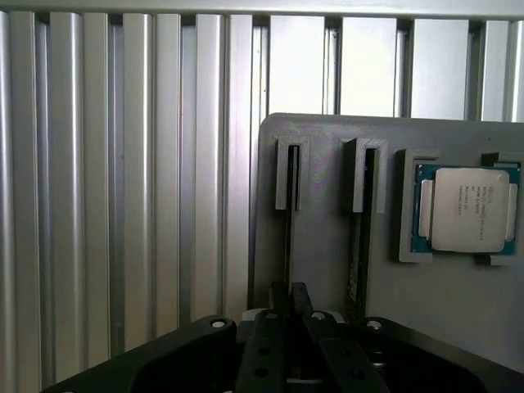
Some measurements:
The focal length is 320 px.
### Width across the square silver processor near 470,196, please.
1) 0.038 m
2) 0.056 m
1

